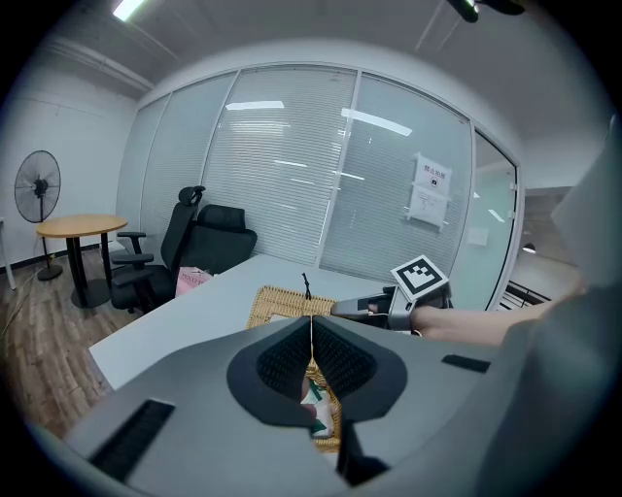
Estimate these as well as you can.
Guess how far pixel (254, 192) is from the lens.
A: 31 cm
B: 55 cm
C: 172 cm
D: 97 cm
D

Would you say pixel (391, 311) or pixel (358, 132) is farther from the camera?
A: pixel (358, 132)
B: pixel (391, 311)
A

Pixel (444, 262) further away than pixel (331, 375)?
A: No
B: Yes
B

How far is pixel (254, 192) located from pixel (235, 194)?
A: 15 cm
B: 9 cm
A

